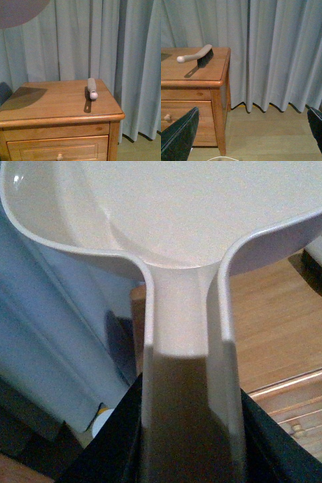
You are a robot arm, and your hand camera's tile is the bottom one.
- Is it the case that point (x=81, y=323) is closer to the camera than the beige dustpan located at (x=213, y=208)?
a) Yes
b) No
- b
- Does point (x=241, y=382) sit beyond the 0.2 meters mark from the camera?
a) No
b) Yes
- b
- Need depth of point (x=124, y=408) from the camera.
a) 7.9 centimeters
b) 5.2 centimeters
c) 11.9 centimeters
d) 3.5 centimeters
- a
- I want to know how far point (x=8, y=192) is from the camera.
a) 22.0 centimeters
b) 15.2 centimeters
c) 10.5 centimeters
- b
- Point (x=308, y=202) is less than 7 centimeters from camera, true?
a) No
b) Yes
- a
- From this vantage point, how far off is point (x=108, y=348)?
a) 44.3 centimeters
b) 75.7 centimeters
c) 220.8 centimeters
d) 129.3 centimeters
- b
